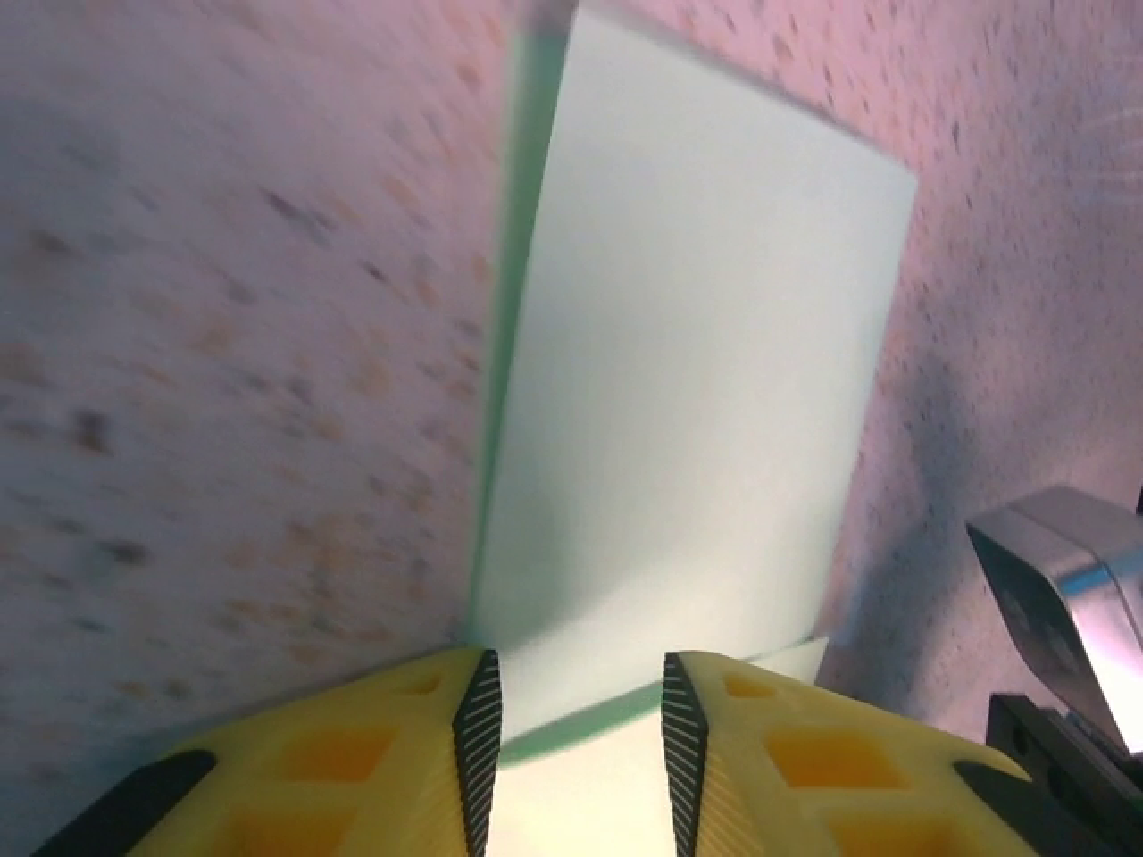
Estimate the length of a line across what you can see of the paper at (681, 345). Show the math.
Physical size ≈ 10.1 cm
Edge pixels: (603, 701), (742, 75)
Size in the image = sqrt((742 - 603)^2 + (701 - 75)^2) = 641 px
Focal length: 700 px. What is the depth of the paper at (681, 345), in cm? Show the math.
Distance = focal length * physical size / size in the image = 700 * 10.1 / 641 = 11.0 cm
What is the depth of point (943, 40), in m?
0.143
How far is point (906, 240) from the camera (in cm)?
15.1
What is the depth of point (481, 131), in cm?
7.7
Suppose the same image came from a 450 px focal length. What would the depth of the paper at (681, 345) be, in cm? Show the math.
Distance = focal length * physical size / size in the image = 450 * 10.1 / 641 = 7.1 cm
